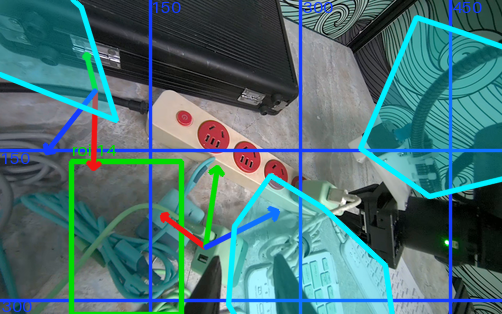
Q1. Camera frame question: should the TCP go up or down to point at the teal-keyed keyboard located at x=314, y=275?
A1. Down.

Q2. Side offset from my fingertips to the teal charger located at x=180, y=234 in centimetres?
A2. Left: 5.8 centimetres.

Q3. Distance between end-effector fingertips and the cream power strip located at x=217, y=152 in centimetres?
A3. Approximately 11.7 centimetres.

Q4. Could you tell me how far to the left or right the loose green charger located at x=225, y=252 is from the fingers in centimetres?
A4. Left: 2.0 centimetres.

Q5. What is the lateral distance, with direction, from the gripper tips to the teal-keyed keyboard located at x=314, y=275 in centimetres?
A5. Right: 9.1 centimetres.

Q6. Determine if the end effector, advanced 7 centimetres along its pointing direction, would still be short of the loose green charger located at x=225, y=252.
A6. No.

